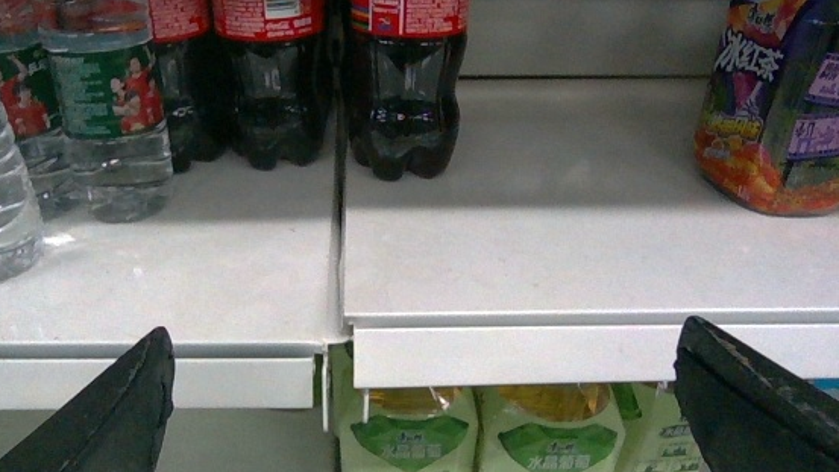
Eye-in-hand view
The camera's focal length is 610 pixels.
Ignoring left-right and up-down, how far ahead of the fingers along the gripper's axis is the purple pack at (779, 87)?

11.0 in

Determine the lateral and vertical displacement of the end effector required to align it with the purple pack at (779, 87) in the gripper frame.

9.2 in to the right; 2.0 in down

